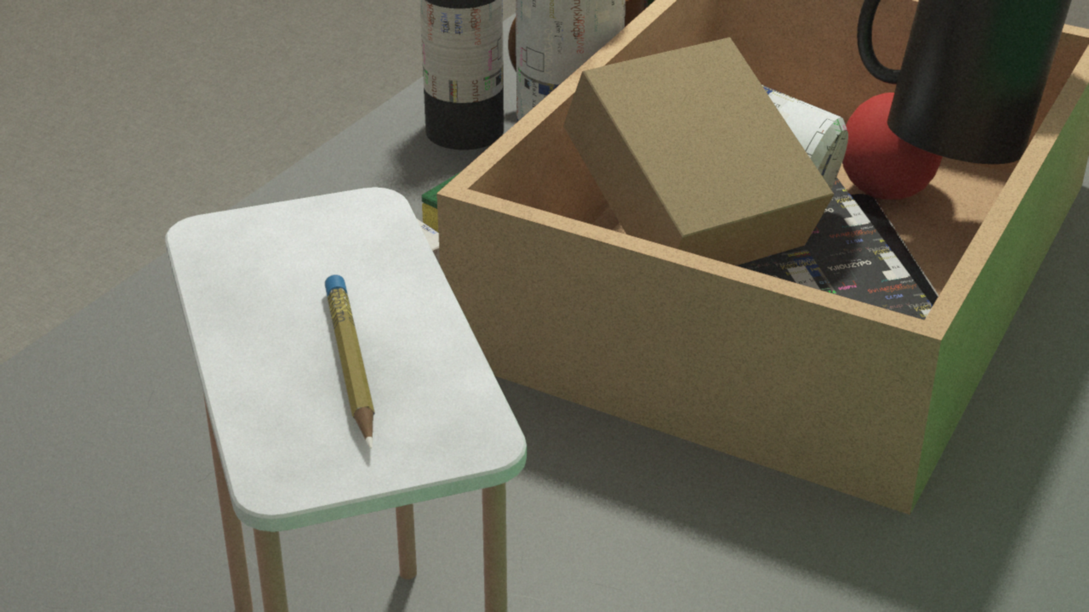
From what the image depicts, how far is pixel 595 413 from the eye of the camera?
983mm

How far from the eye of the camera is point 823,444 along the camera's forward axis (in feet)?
3.003

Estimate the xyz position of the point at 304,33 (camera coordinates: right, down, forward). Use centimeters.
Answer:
(-41.1, -46.6, 282.4)

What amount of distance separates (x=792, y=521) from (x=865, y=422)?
68 millimetres

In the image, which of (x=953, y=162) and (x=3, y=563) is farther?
(x=953, y=162)

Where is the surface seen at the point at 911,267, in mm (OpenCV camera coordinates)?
(243, -26, 1092)

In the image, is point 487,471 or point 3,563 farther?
point 3,563

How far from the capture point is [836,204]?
111.9 centimetres

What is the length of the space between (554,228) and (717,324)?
10.6cm

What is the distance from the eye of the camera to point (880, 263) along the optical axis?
1.062m

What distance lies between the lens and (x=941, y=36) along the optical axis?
103.5 cm

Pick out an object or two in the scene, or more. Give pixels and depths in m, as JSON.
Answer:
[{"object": "box", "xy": [697, 155], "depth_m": 0.951}]

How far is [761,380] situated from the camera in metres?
0.913

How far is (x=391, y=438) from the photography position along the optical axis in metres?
0.611

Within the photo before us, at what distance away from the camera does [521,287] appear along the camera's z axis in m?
0.964

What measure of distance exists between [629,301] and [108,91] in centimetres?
190.7

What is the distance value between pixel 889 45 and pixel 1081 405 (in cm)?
33.4

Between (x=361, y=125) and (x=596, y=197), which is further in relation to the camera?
(x=361, y=125)
